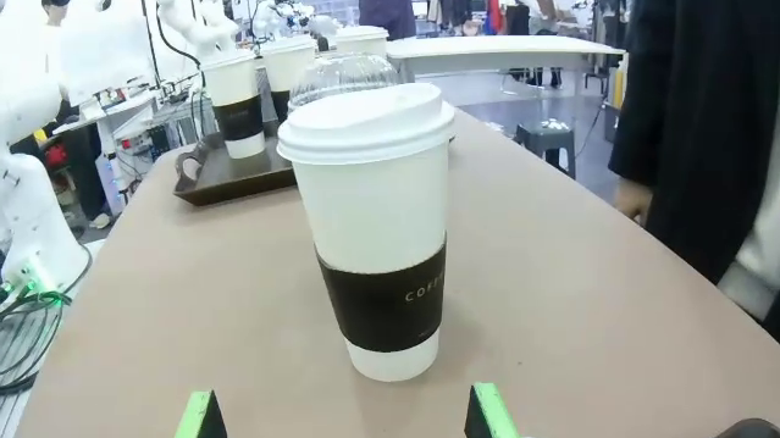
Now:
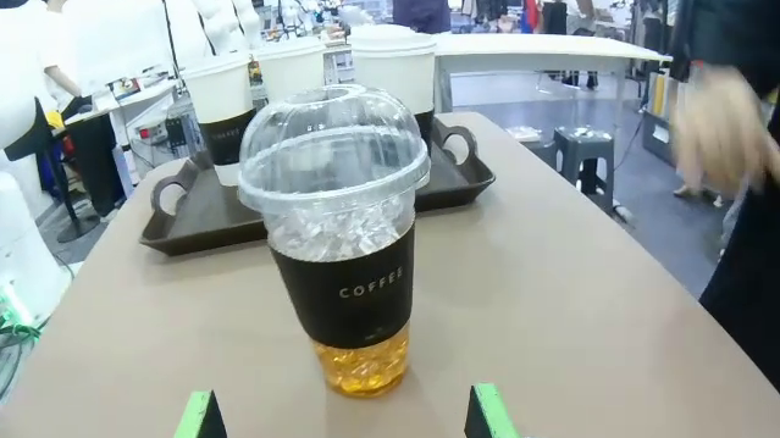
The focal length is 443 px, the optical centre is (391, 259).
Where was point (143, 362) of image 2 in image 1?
[190, 269]
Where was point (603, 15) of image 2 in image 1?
[567, 16]
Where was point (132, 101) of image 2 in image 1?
[118, 111]
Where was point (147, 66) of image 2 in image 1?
[131, 77]
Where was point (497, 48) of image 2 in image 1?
[460, 49]
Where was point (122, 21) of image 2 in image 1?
[106, 34]
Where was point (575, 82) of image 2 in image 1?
[539, 82]
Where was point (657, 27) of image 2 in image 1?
[614, 24]
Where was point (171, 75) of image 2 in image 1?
[152, 85]
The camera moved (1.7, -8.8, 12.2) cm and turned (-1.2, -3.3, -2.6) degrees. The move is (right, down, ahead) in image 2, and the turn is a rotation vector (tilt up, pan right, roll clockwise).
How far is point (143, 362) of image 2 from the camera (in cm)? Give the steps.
Match in image 1: (190, 269)
Lens distortion: too large to triangulate
Depth by eye ~ 30.4 cm
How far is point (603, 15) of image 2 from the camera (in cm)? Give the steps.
Match in image 1: (567, 16)
Lens distortion: too large to triangulate
Depth by eye ~ 469.0 cm
